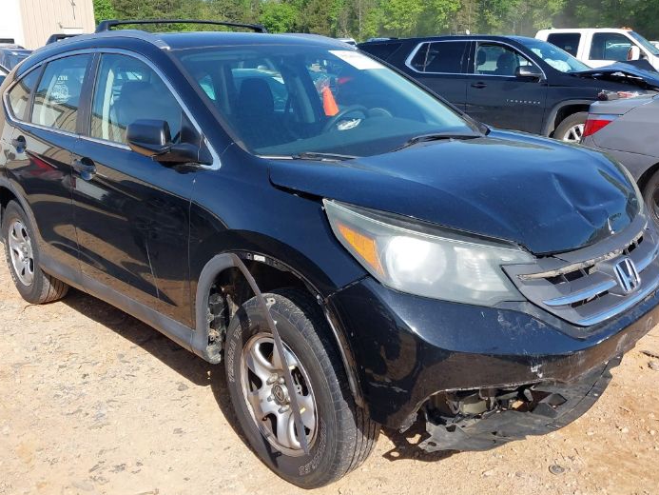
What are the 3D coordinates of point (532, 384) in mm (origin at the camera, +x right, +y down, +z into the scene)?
(689, 464, 2213)

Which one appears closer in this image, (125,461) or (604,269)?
(604,269)

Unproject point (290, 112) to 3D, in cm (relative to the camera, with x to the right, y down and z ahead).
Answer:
(-19, -66, 318)

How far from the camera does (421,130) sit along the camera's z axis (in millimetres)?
3289

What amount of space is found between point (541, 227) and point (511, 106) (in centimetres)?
689

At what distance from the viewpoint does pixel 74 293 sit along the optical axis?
494 centimetres

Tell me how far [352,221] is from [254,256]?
497 millimetres

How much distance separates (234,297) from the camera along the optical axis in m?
2.97

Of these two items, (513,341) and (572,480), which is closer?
(513,341)

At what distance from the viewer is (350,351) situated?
7.47ft

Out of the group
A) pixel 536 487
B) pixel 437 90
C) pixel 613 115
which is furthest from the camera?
pixel 437 90

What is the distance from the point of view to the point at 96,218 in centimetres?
348

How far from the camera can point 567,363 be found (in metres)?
2.18

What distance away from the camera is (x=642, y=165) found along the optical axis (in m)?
5.79

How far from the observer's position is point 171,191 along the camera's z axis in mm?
2946

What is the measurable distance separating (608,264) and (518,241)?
1.46 ft

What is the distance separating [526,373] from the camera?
84.5 inches

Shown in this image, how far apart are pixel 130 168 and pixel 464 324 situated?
188 centimetres

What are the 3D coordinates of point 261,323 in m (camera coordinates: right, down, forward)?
(-0.27, 0.30, 2.60)

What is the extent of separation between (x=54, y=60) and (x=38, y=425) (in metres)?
2.27

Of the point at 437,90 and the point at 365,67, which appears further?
the point at 437,90

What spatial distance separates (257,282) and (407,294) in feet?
2.58

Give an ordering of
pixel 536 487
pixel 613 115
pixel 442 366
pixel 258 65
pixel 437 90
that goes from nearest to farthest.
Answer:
pixel 442 366
pixel 536 487
pixel 258 65
pixel 613 115
pixel 437 90
